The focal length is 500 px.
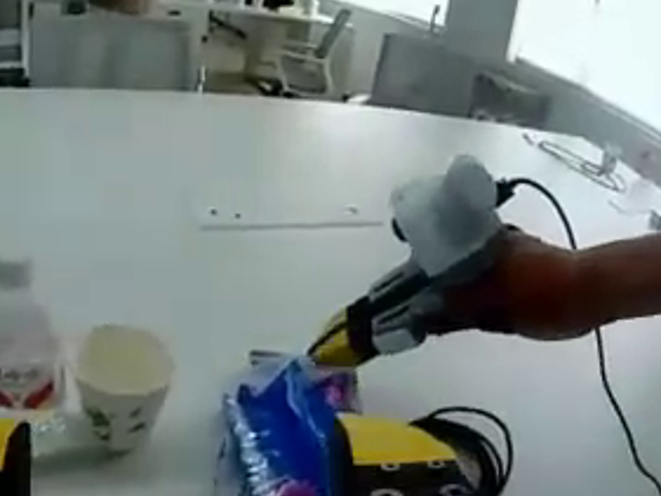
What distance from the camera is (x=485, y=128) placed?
1.603m

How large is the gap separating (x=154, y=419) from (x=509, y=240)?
0.928 feet

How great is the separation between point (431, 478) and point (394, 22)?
4291 mm

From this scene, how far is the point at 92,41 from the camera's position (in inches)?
42.65

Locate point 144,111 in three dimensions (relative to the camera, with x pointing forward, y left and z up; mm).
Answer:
(957, 381, 287)

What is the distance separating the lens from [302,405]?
1.241 feet

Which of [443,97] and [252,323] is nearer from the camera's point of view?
[252,323]

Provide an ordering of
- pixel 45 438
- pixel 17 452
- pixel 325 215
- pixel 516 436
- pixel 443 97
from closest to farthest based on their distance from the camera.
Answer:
pixel 17 452
pixel 45 438
pixel 516 436
pixel 325 215
pixel 443 97

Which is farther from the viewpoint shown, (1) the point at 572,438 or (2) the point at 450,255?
(1) the point at 572,438

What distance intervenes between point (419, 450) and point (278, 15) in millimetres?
3737

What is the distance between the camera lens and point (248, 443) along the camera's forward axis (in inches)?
13.72

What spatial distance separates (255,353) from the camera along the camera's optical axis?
0.442 meters

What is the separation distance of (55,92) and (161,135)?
13.26 inches

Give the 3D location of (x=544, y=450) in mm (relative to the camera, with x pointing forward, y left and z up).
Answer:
(457, -237, -206)

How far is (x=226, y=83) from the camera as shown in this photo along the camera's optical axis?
399.3 cm

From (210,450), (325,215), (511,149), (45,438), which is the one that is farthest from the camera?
(511,149)

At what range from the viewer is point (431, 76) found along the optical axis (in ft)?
8.130

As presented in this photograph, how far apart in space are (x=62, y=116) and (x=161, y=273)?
0.541 meters

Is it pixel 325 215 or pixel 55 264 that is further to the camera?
pixel 325 215

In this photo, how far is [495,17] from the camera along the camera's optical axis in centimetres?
298.2

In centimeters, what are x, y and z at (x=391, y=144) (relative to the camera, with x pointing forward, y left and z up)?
(114.9, -15.0, 23.6)

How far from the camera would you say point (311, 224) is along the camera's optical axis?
71.9cm

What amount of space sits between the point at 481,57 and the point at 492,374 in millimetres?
3099
